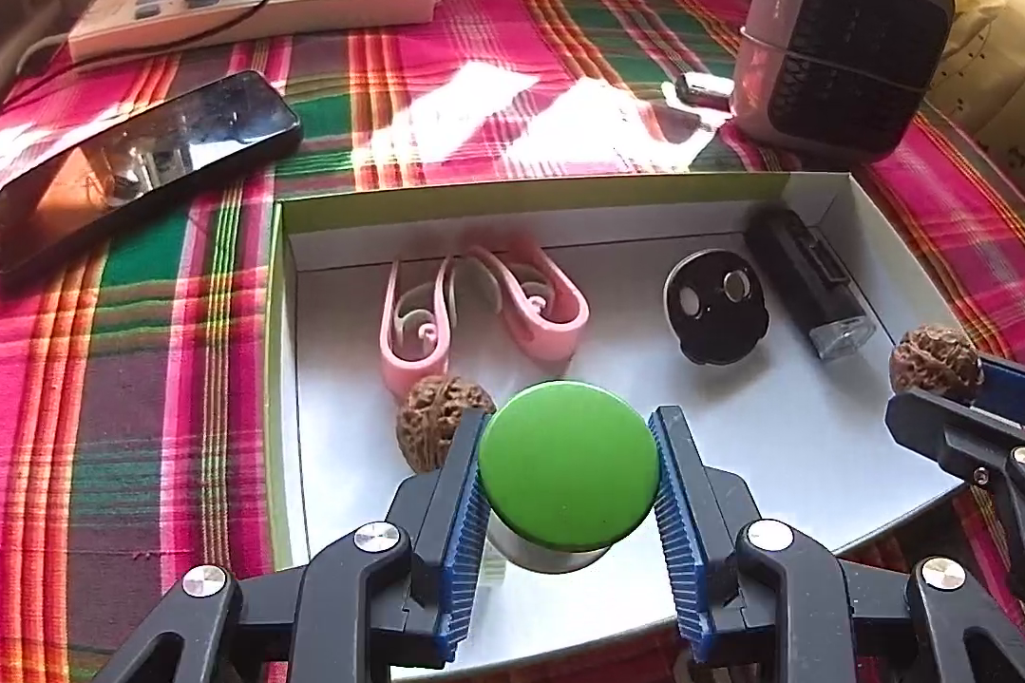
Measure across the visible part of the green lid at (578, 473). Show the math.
True size ~ 3.1 cm
Edges: (483, 489), (658, 461)
Size in the image = sqrt((658 - 483)**2 + (489 - 461)**2) = 177 px
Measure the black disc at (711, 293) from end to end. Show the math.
True size ~ 4.2 cm
Edges: (699, 252), (734, 364)
Size in the image = sqrt((734 - 699)**2 + (364 - 252)**2) = 117 px
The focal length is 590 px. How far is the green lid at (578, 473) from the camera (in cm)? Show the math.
Depth = focal length * true size / size in the image = 590 * 3.1 / 177 = 10.3 cm
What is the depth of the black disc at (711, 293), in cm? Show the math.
Depth = focal length * true size / size in the image = 590 * 4.2 / 117 = 21.2 cm
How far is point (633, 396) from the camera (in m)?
0.19
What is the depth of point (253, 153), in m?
0.23
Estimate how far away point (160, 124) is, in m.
0.23
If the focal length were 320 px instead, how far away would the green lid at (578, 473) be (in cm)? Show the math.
Depth = focal length * true size / size in the image = 320 * 3.1 / 177 = 5.6 cm
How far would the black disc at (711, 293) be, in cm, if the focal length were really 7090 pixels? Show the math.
Depth = focal length * true size / size in the image = 7090 * 4.2 / 117 = 254.5 cm
